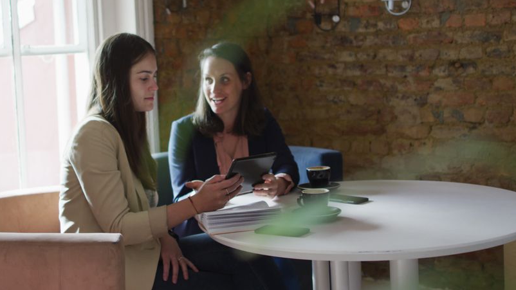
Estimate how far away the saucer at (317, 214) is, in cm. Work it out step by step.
Edge pixels: (293, 212), (341, 210)
True size across the view ~ 13.8 cm
Apparent size = sqrt((341 - 293)**2 + (212 - 210)**2) = 48 px
Focal length ~ 720 px
Depth = focal length * true size / apparent size = 720 * 13.8 / 48 = 207.0 cm
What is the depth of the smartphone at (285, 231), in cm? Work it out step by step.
Edge pixels: (256, 229), (309, 232)
True size across the view ~ 15.0 cm
Apparent size = sqrt((309 - 256)**2 + (232 - 229)**2) = 53 px
Depth = focal length * true size / apparent size = 720 * 15.0 / 53 = 203.8 cm
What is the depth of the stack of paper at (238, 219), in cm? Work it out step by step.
Edge pixels: (199, 225), (281, 211)
True size across the view ~ 24.0 cm
Apparent size = sqrt((281 - 199)**2 + (225 - 211)**2) = 83 px
Depth = focal length * true size / apparent size = 720 * 24.0 / 83 = 208.2 cm
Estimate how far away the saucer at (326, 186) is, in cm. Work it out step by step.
Edge pixels: (297, 185), (339, 185)
True size across the view ~ 14.7 cm
Apparent size = 339 - 297 = 42 px
Depth = focal length * true size / apparent size = 720 * 14.7 / 42 = 252.0 cm
